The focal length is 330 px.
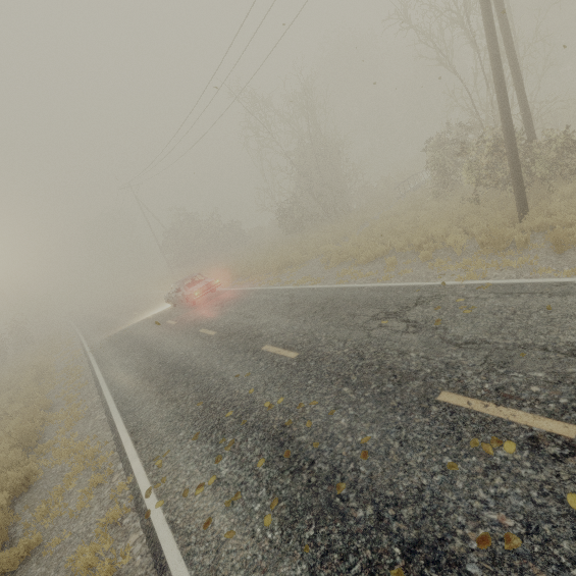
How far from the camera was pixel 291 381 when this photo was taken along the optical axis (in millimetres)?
6479

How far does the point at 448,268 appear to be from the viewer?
8796mm

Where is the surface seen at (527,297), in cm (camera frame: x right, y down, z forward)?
(435, 17, 573)

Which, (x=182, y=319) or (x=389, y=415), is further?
(x=182, y=319)

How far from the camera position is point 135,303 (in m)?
30.7

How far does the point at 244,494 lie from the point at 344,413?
1782 millimetres

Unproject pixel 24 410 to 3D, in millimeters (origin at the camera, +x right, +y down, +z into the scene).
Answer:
(-9739, 4544, 12578)

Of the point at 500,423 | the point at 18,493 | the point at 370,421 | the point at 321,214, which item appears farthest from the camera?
the point at 321,214

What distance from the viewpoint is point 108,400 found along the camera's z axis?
34.2ft

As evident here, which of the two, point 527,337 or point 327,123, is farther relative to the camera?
point 327,123

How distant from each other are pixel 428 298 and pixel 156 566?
21.8ft

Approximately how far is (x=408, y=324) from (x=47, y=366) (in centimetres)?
2188

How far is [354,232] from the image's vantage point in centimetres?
1800

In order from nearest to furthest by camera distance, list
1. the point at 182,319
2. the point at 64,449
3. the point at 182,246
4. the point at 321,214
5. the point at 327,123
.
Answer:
the point at 64,449 < the point at 182,319 < the point at 321,214 < the point at 182,246 < the point at 327,123

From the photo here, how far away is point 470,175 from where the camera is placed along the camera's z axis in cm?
1195

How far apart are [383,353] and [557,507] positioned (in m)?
3.36

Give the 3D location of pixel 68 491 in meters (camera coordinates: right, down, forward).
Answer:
(-4.49, 4.19, 6.92)

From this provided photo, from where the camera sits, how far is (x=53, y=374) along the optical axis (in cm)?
1782

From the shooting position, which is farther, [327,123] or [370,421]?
[327,123]

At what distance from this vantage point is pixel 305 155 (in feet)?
78.9
